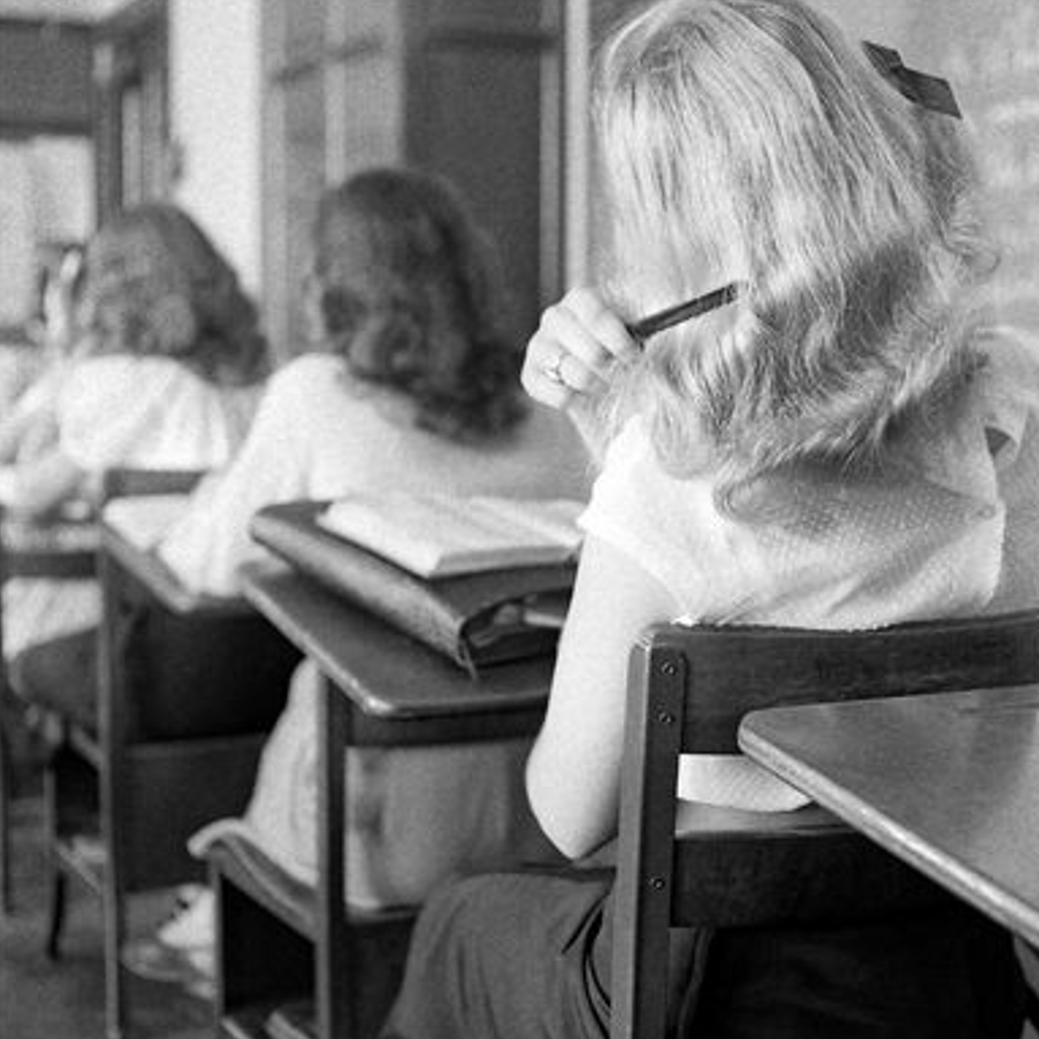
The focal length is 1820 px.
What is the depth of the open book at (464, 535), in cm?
149.6
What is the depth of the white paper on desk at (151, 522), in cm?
220.3
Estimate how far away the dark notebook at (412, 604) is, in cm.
139.6
